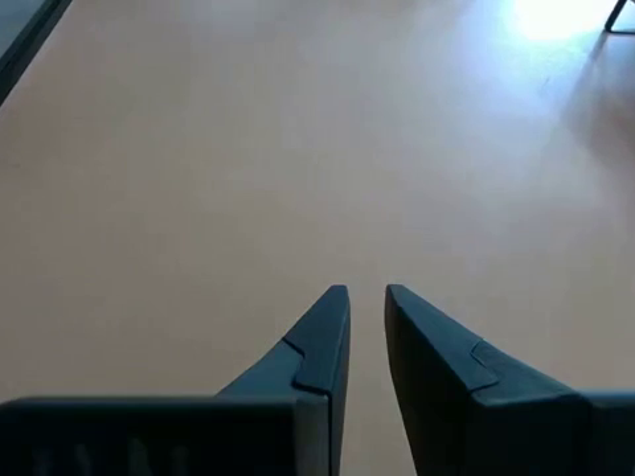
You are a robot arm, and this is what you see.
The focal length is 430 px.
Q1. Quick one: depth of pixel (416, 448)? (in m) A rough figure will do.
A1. roughly 0.08 m

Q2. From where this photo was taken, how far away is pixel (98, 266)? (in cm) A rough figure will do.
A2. roughly 21 cm

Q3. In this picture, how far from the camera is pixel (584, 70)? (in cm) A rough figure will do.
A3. roughly 38 cm

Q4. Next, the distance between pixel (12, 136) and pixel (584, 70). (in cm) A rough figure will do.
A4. roughly 46 cm

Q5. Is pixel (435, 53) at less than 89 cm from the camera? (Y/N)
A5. Y

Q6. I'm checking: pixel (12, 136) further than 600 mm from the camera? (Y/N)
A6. N

